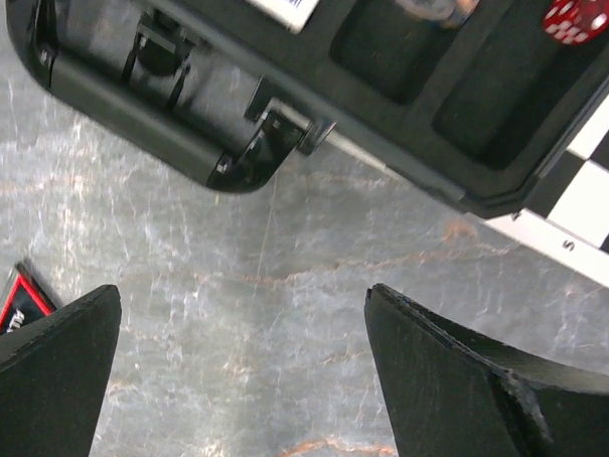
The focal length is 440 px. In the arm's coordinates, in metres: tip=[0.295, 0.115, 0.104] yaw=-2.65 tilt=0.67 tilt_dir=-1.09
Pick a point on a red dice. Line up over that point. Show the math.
Red dice: pixel (579, 19)
Where the gripper would land: (242, 235)
Gap right in the picture: about 0.137 m
Gap up in the picture: about 0.100 m
Picture right, in the arm's axes = (cos(yaw), sin(yaw)) = (cos(-2.65), sin(-2.65)) = (-0.882, -0.472)
Picture up, in the arm's axes = (-sin(yaw), cos(yaw)) = (0.472, -0.882)
Move = gap right * picture right + gap up * picture up = 0.137 * (-0.882, -0.472) + 0.100 * (0.472, -0.882) = (-0.074, -0.153) m
Goal = tip + move = (0.295, 0.115) + (-0.074, -0.153) = (0.221, -0.038) m
Distance to move = sqrt((-0.074)^2 + (-0.153)^2) = 0.170 m
Lined up before the move (within 0.02 m)? 0.170 >= 0.02, so no
